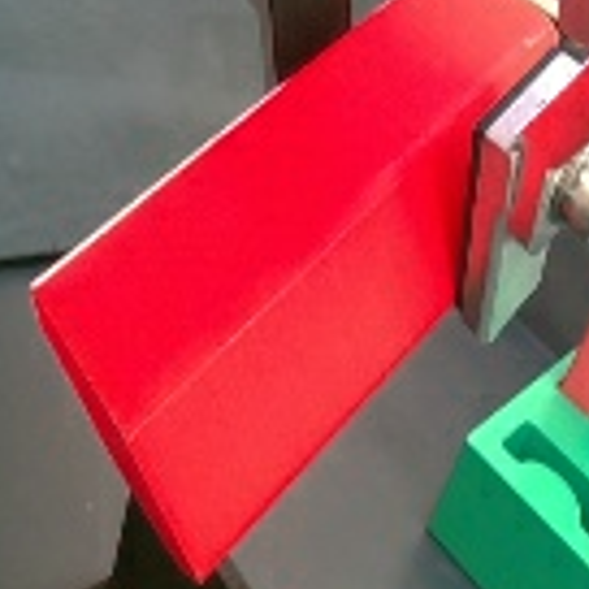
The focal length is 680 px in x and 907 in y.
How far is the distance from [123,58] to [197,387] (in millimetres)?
384

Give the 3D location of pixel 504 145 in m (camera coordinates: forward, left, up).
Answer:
(0.103, -0.033, 0.017)

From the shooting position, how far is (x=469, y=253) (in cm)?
12.0

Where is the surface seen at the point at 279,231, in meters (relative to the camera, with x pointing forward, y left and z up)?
(0.105, 0.002, 0.007)

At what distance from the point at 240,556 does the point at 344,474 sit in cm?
8.1

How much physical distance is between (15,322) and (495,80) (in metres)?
0.299

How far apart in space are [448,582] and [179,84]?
30.3cm

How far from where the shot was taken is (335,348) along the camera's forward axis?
4.54 inches

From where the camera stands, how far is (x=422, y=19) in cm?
12.5

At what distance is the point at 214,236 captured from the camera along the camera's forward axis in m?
0.106

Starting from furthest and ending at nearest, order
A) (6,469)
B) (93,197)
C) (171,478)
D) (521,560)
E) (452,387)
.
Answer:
(452,387), (93,197), (521,560), (6,469), (171,478)

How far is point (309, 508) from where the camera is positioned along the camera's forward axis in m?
0.340

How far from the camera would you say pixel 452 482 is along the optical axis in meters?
0.343

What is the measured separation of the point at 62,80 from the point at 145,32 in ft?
0.228

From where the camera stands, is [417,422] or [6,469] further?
[417,422]

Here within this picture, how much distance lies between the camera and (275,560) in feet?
1.013

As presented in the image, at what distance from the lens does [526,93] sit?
4.19 inches

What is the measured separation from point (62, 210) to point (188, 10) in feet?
0.516

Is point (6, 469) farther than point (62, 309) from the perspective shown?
Yes

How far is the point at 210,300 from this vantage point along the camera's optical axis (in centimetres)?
10.1

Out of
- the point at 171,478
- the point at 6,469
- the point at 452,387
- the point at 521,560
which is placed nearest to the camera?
the point at 171,478

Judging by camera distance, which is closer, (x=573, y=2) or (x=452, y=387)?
(x=573, y=2)

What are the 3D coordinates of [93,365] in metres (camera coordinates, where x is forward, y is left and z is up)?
(0.099, 0.028, -0.008)
